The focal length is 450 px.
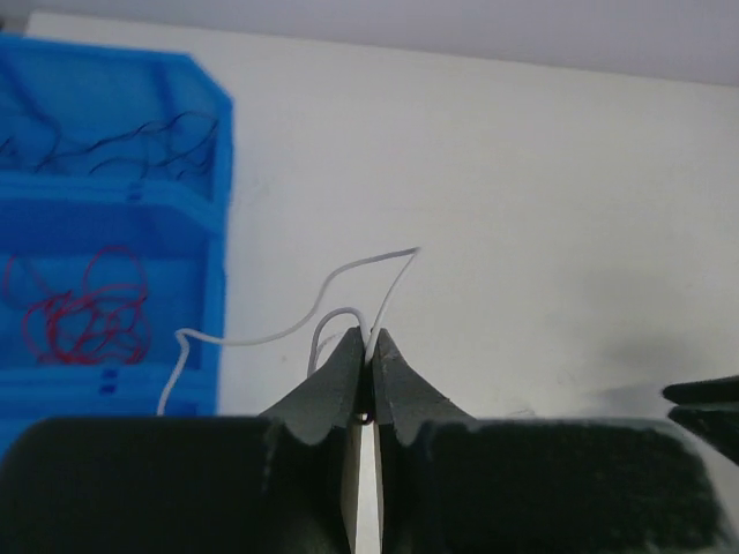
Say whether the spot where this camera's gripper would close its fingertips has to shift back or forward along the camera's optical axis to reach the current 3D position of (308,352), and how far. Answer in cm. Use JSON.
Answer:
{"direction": "forward", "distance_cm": 30.6}

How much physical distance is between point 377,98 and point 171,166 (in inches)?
10.64

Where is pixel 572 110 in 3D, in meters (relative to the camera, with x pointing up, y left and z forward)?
(0.253, -0.290, 0.654)

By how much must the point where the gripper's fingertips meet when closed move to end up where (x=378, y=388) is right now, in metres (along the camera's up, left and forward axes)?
(-0.004, -0.003, -0.055)

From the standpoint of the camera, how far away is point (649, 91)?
70.3cm

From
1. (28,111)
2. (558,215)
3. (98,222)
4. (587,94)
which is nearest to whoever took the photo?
(98,222)

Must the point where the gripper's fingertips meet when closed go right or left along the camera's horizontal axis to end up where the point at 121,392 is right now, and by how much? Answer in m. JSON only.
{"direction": "left", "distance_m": 0.172}

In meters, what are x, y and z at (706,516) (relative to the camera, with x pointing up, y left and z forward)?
(-0.015, -0.022, 0.030)

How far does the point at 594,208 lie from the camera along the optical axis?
596mm

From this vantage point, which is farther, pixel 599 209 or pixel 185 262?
pixel 599 209

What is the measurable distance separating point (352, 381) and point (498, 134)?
1.914 feet

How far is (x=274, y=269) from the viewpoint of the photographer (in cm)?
47.8

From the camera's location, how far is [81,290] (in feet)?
1.42

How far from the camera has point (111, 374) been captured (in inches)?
12.34

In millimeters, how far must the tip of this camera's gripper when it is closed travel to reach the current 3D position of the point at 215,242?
308

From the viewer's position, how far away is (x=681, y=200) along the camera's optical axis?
635 mm

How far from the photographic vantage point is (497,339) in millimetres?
500

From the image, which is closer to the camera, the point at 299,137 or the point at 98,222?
the point at 98,222

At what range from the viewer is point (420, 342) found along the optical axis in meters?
0.48

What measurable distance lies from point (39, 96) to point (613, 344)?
669mm

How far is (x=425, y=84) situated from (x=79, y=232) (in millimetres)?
456

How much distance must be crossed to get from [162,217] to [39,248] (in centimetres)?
14.2

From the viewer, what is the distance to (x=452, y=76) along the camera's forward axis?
2.066ft

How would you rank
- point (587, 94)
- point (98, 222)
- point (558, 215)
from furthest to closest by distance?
point (587, 94), point (558, 215), point (98, 222)

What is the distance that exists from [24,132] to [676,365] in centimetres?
77.0

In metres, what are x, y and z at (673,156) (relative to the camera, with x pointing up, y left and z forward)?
(0.189, -0.446, 0.664)

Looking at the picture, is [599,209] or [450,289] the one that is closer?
[450,289]
